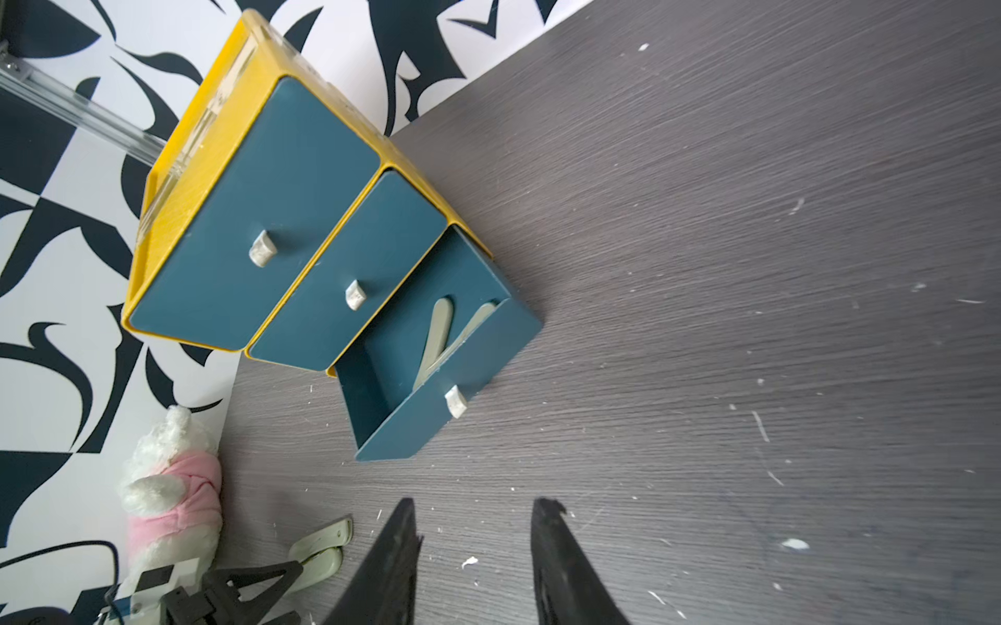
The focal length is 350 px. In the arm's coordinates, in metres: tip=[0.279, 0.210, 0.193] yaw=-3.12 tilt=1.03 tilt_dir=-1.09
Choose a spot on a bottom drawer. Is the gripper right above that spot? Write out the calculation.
Bottom drawer: pixel (398, 415)
Spot straight below the gripper: (648, 495)
Gap right in the picture ≈ -0.168 m
Gap up in the picture ≈ 0.053 m
Picture right, in the arm's axes = (cos(yaw), sin(yaw)) = (cos(-3.12), sin(-3.12)) = (-1.000, -0.022)
Picture up, in the arm's axes = (-sin(yaw), cos(yaw)) = (0.022, -1.000)
Move = gap right * picture right + gap up * picture up = -0.168 * (-1.000, -0.022) + 0.053 * (0.022, -1.000) = (0.169, -0.049) m
Goal = tip + move = (0.279, 0.210) + (0.169, -0.049) = (0.448, 0.161) m
Length of the move = sqrt(0.169^2 + (-0.049)^2) = 0.176 m
Lined up (within 0.02 m)? 0.176 >= 0.02, so no
